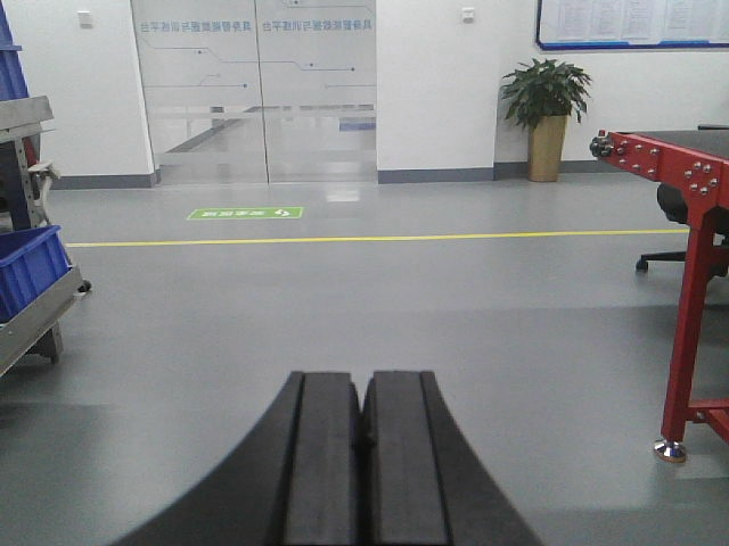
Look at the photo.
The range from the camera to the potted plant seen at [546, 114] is 4.22 m.
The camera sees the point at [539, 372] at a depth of 1.83 m.
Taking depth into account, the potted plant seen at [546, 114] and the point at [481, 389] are 3.05 m apart.
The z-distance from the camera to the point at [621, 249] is 2.91 m.
